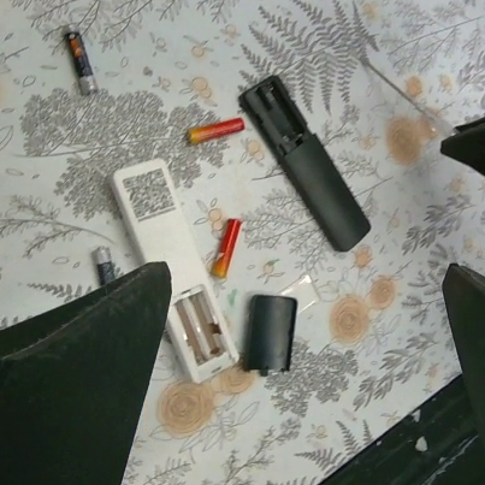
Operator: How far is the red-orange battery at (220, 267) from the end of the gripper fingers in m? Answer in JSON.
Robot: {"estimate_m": 0.197}
